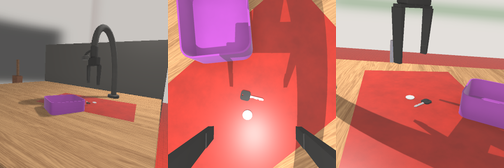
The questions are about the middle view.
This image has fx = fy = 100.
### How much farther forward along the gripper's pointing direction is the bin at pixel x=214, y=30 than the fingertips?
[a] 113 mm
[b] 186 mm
[a] 113 mm

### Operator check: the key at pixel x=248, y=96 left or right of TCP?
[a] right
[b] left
[b] left

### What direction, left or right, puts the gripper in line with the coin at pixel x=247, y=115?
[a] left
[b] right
[a] left

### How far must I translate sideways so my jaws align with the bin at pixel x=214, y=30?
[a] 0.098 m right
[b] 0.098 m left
[b] 0.098 m left

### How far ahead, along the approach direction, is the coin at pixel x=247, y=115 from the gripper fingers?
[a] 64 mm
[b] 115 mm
[b] 115 mm

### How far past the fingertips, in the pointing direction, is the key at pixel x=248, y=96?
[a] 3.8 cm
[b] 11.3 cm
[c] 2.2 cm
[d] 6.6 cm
[b] 11.3 cm

